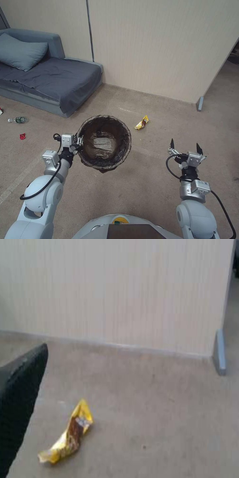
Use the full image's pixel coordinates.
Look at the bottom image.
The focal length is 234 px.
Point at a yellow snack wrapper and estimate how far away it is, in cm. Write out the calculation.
Pixel: (68, 439)
Edges: (49, 463), (90, 410)
Span in pixels = √((90 − 49)² + (463 − 410)²) = 67 px
True span ≈ 18.6 cm
Depth = focal length × true span ÷ span in pixels = 234 × 18.6 ÷ 67 = 65.0 cm
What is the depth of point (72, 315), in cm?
117.5
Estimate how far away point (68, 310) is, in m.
1.17
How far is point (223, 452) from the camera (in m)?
0.66
